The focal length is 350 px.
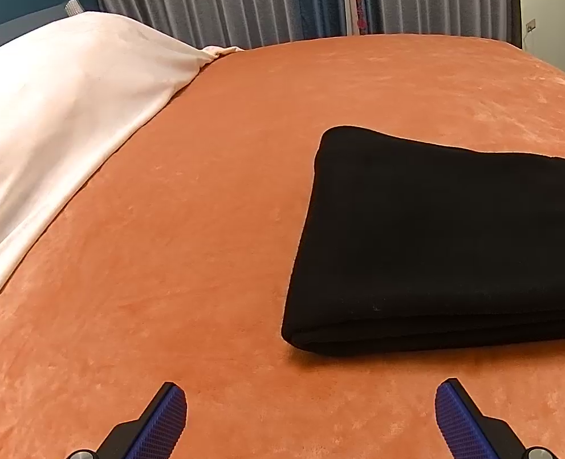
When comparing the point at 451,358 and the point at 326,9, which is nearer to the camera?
the point at 451,358

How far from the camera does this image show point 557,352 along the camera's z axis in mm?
170

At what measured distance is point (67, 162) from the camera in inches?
23.20

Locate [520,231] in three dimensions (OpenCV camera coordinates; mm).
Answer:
(163, -5, 206)

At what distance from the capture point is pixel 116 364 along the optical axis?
240mm

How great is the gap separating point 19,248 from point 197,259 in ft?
1.120

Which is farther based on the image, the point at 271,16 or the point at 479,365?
the point at 271,16

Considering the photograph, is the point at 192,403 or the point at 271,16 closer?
the point at 192,403

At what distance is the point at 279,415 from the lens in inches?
7.29

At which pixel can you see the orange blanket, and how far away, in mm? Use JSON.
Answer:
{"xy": [208, 263], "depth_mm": 313}

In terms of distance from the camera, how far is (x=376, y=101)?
0.575m

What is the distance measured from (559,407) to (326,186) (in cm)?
23.3

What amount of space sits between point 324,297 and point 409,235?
0.238 ft

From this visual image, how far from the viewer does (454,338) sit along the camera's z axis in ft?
0.626

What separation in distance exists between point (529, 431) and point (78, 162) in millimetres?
750

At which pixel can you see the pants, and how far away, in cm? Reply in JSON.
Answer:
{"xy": [476, 240], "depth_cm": 20.8}

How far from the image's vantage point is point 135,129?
28.75 inches

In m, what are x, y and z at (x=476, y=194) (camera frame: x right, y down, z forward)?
(0.147, -0.032, 0.242)

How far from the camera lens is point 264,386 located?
0.666 ft
